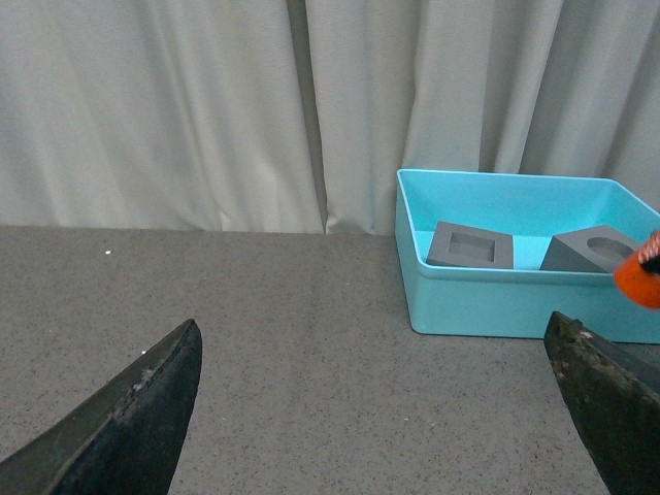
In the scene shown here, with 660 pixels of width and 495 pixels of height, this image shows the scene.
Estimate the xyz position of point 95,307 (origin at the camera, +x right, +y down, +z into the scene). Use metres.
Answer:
(-0.281, 0.065, 0.492)

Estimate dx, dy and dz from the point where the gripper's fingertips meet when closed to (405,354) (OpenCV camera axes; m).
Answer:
(0.072, 0.090, 0.342)

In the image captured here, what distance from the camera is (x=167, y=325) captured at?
0.470m

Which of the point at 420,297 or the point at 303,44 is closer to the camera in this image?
the point at 420,297

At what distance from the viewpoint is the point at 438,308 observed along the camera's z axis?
0.438m

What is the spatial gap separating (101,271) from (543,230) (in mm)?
654

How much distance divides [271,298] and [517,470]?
31.4cm

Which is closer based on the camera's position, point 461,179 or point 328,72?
point 328,72

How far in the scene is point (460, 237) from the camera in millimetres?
490

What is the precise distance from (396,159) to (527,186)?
0.200m

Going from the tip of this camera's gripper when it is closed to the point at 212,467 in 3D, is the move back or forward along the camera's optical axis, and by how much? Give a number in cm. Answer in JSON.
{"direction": "forward", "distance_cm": 23.5}

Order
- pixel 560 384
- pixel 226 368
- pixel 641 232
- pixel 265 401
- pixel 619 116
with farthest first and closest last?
pixel 619 116
pixel 641 232
pixel 226 368
pixel 265 401
pixel 560 384

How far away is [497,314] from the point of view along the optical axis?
0.438 metres

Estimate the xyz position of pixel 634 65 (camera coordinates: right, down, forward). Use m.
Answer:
(0.400, -0.246, 0.534)

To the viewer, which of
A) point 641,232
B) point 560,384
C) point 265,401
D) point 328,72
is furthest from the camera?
point 641,232

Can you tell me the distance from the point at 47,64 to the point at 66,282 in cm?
27.4

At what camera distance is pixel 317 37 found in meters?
0.477

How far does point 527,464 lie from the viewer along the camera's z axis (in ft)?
1.130

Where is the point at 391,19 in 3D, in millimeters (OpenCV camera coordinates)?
(75, -282, 491)

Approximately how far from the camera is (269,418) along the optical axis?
37.6 cm

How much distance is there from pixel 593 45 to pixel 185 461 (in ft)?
2.123

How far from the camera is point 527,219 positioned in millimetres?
634

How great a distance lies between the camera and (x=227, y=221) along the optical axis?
2.090 ft

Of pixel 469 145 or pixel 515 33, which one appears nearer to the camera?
pixel 515 33

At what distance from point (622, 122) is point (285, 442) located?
0.624m

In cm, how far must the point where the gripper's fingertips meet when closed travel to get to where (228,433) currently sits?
31.3

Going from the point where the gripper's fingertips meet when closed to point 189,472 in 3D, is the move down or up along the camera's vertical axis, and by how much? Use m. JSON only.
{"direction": "down", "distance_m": 0.160}
